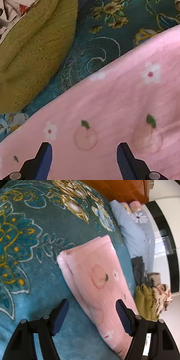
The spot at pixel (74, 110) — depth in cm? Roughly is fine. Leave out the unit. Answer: 24
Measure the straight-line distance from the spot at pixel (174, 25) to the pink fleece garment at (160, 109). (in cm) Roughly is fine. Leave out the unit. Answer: 16
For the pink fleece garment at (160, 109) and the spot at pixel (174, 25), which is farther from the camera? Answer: spot at pixel (174, 25)
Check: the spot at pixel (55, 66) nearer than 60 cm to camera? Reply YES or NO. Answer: YES
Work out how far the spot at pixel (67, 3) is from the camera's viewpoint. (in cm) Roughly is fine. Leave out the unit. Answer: 26
